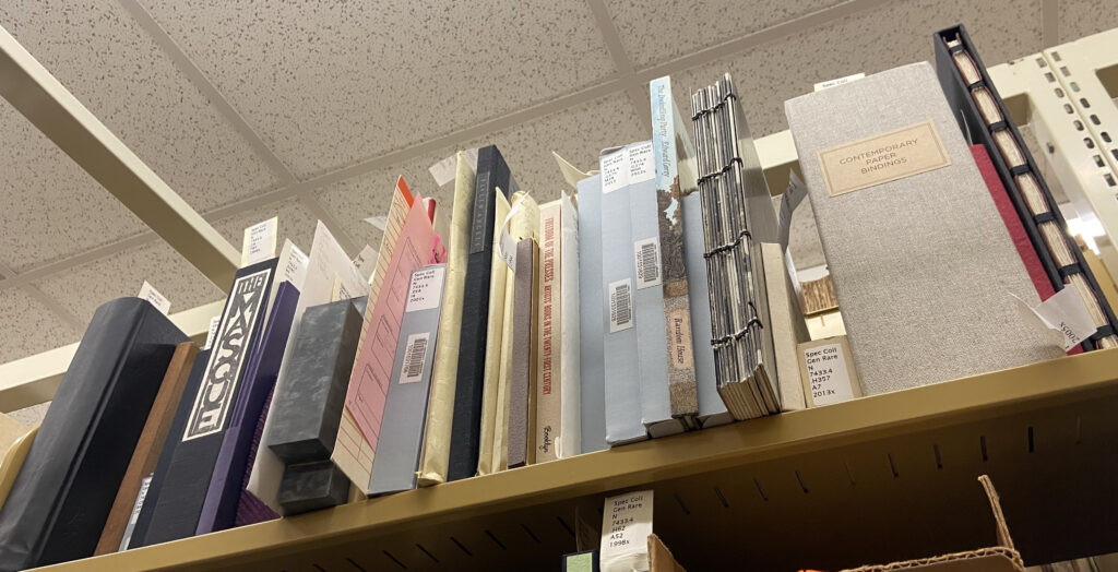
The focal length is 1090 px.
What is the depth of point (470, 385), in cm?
98.6
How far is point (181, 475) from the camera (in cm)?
101.0
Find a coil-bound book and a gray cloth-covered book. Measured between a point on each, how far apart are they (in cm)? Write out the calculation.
Coil-bound book: at (735, 251), depth ≈ 87.9 cm
Gray cloth-covered book: at (913, 235), depth ≈ 90.5 cm
Difference in the image plane ≈ 15.3 cm
Depth difference = 90.5 - 87.9 = 2.6 cm
Straight-line distance = √(difference in the image plane² + depth difference²) = √(15.3² + 2.6²) = 15.5 cm
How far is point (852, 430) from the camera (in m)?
0.848
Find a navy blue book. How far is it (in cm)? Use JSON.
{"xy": [476, 317], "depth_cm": 103.0}
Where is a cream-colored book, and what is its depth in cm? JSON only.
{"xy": [449, 333], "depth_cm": 102.0}
